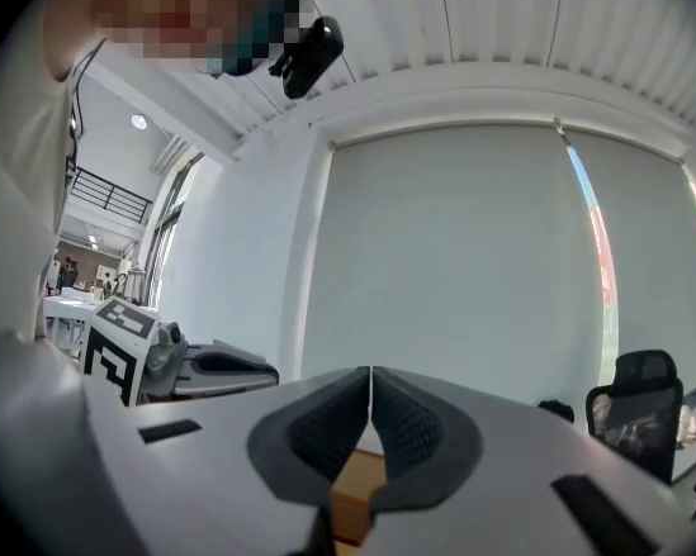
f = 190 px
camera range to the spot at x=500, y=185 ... 33.6 in
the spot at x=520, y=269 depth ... 29.8 in
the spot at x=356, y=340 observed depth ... 41.9 in
